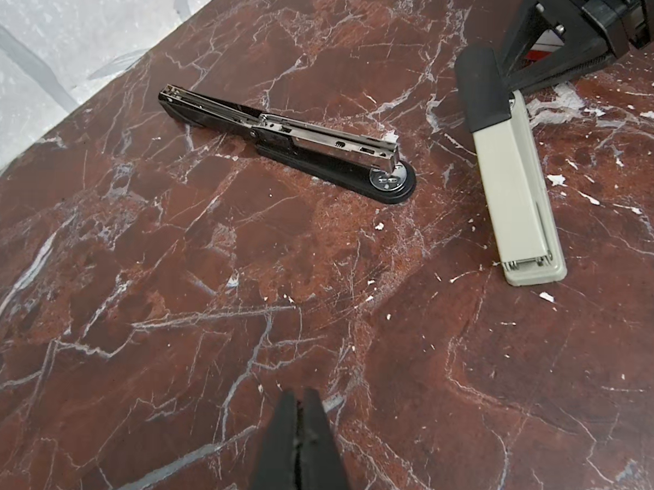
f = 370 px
The remaining forward travel before the fingers are even with the stapler at pixel <514, 192> is 0.148 meters.
Relative to the gripper, the stapler at pixel <514, 192> is on the right.
